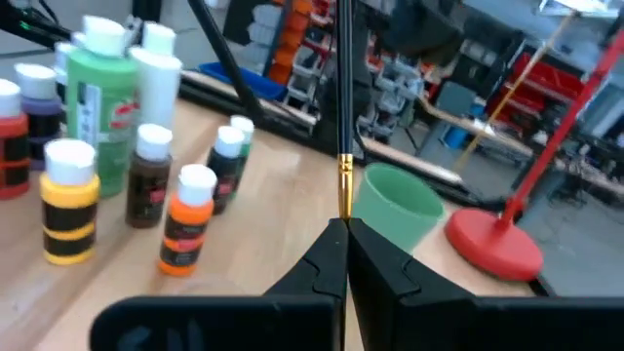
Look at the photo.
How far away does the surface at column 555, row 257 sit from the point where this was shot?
2.58 m

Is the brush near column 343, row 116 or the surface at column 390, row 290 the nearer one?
the surface at column 390, row 290

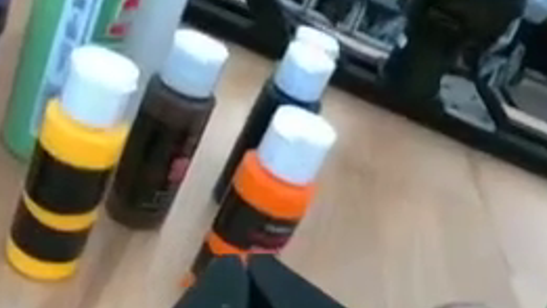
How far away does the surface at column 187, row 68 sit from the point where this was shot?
0.30 m

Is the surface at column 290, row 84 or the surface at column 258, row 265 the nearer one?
the surface at column 258, row 265

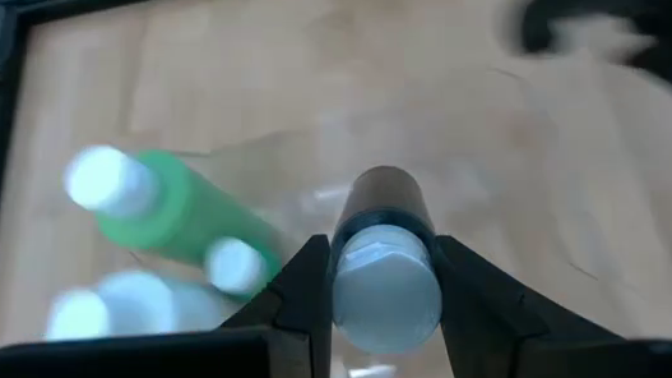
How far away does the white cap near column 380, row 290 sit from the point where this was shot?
0.09 m

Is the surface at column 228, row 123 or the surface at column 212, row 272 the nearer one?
the surface at column 212, row 272

